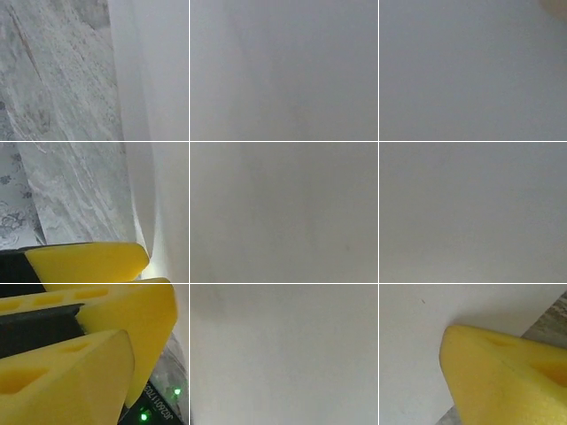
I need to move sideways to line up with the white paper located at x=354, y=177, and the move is 18 mm to the right.
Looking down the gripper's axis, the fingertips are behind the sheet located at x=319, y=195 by 29 mm.
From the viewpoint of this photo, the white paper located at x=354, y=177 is 96 mm away.
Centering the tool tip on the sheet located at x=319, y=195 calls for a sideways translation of 10 mm to the right.
